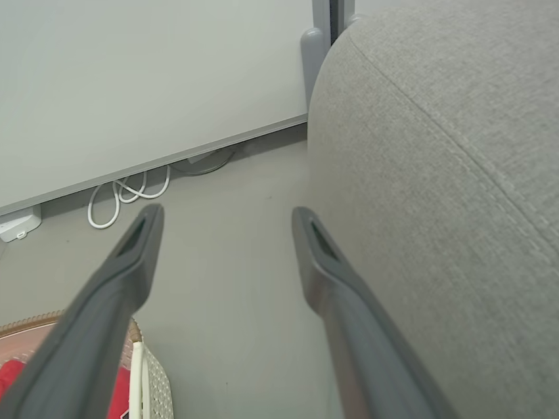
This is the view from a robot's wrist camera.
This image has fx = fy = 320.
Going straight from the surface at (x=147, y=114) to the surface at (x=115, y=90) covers 7 cm.
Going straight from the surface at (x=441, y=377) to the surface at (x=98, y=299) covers 18 cm.
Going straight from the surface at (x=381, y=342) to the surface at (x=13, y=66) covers 62 cm.
